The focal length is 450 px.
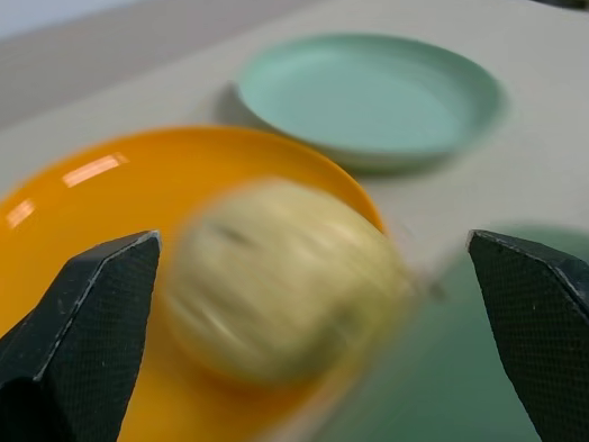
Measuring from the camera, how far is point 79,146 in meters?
0.303

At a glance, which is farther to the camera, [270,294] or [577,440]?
[270,294]

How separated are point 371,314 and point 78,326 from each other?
0.352ft

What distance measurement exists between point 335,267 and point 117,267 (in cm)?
8.0

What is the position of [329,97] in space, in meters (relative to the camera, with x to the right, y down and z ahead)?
(0.028, -0.100, 0.357)

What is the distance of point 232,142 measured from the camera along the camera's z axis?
0.284 metres

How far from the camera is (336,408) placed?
0.550 feet

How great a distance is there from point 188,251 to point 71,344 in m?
0.085

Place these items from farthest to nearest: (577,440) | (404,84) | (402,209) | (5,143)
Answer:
(404,84)
(5,143)
(402,209)
(577,440)

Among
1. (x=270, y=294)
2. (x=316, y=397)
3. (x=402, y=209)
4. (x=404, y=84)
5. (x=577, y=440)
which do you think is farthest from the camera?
(x=404, y=84)

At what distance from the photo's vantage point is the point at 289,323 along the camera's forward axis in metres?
0.139

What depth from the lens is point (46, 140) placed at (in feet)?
1.017

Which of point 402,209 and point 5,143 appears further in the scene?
point 5,143

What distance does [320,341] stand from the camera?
0.474ft

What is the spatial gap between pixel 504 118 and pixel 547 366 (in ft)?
1.025

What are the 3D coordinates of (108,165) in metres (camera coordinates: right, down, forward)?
(-0.112, -0.033, 0.260)

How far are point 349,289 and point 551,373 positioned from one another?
0.245ft

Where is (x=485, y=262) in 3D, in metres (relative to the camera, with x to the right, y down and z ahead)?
(0.040, 0.009, 0.096)

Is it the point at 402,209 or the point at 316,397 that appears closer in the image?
the point at 316,397

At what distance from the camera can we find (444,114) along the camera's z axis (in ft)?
1.112

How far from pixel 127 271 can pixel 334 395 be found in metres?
0.116

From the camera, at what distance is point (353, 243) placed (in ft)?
0.488

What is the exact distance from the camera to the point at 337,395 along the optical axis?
17.2 cm
